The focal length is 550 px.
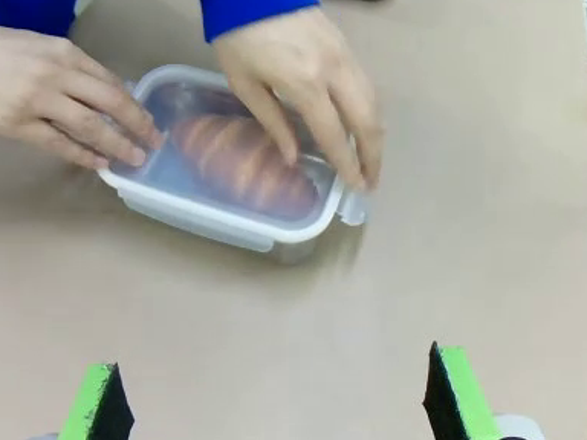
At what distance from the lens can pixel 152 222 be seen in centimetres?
44.7

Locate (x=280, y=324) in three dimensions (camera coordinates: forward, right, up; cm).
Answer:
(40.9, -0.9, -7.8)

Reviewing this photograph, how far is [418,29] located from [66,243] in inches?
17.27

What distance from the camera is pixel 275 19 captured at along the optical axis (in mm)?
380

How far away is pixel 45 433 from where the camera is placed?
0.35 metres

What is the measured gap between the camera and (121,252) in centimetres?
43.1

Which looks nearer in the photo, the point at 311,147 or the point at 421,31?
the point at 311,147

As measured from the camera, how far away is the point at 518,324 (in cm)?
41.8

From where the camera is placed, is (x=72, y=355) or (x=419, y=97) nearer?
(x=72, y=355)

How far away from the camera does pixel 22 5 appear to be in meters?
0.49

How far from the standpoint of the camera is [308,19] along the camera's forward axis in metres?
0.39

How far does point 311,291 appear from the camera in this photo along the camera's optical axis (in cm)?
42.5

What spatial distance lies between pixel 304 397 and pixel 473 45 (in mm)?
436

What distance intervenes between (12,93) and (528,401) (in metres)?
0.44

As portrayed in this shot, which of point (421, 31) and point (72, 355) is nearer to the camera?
point (72, 355)

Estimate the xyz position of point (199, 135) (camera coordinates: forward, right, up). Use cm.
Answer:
(44.6, -7.7, 6.9)

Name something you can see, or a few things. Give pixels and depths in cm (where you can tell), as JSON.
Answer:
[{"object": "clear lid", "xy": [178, 185]}, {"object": "croissant", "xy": [233, 162], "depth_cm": 43.2}]

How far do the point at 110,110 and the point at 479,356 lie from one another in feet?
1.09
